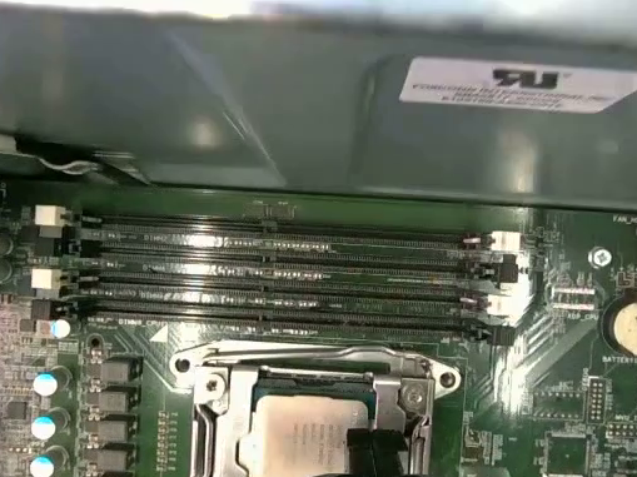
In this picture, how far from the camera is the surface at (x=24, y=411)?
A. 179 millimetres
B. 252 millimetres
A

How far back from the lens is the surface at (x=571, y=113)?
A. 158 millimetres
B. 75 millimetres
B

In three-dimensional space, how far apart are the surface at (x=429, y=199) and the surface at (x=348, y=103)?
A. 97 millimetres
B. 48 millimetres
A

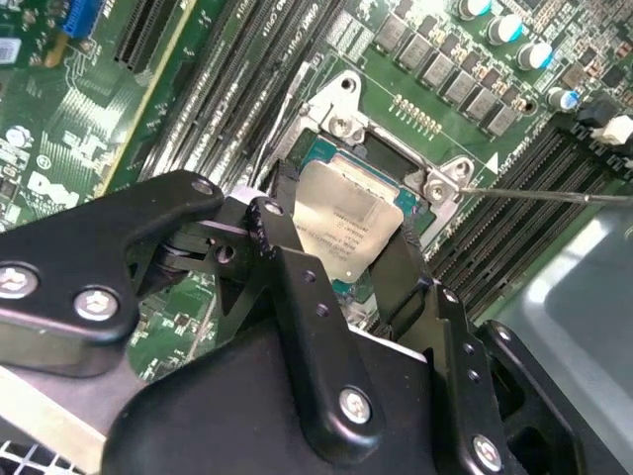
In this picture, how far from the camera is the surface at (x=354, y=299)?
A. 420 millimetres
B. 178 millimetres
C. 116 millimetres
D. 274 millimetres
B

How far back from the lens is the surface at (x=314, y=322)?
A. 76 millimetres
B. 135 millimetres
A

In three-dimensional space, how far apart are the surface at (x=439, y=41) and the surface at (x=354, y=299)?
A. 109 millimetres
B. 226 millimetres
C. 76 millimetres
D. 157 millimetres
A

